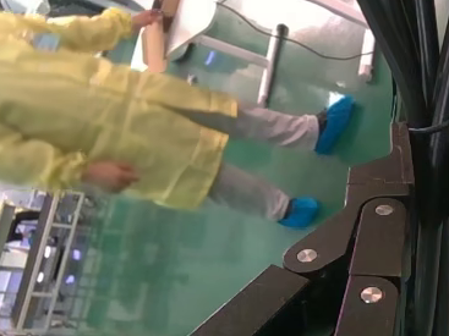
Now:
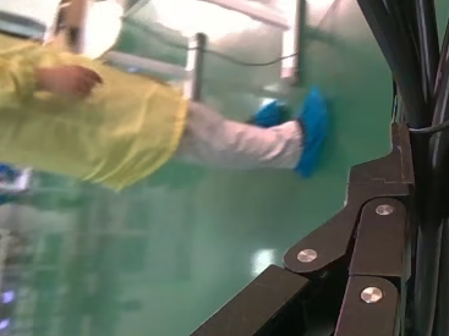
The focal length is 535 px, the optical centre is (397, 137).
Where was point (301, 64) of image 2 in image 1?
[376, 62]
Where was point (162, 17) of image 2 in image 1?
[244, 8]
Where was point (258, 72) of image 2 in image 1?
[334, 67]
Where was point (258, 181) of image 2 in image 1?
[323, 172]
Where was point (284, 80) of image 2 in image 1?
[360, 76]
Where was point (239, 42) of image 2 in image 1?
[318, 35]
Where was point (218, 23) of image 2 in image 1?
[302, 16]
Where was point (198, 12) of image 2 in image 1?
[282, 5]
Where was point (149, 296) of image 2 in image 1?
[207, 270]
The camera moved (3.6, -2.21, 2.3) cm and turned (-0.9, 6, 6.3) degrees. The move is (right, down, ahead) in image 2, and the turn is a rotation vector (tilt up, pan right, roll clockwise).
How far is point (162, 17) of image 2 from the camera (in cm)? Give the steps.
Match in image 1: (244, 8)
Lens distortion: small
With the camera's turn undone = (244, 8) rotated by (0.9, -6, -6.3) degrees = (166, 15)
Disparity in x = 166 - 162 = 4 px, too small to triangulate
Depth by eye: about 287.2 cm
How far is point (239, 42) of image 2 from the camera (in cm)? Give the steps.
Match in image 1: (318, 35)
Lens distortion: small
With the camera's turn undone = (318, 35) rotated by (0.9, -6, -6.3) degrees = (248, 37)
Disparity in x = 248 - 239 = 9 px, too small to triangulate
Depth by eye: about 229.9 cm
